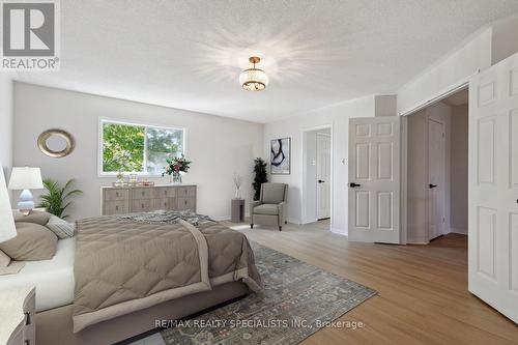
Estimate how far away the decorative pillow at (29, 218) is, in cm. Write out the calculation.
Edges: (12, 212), (50, 216)
Physical size ≈ 33.7 cm
Size in pixels = √((50 - 12)² + (216 - 212)²) = 38 px
Focal length ≈ 240 px
Depth = focal length × physical size / size in pixels = 240 × 33.7 / 38 = 212.8 cm
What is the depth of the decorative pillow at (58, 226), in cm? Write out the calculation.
Edges: (46, 222), (74, 234)
Physical size ≈ 27.5 cm
Size in pixels = √((74 - 46)² + (234 - 222)²) = 30 px
Depth = focal length × physical size / size in pixels = 240 × 27.5 / 30 = 220.0 cm
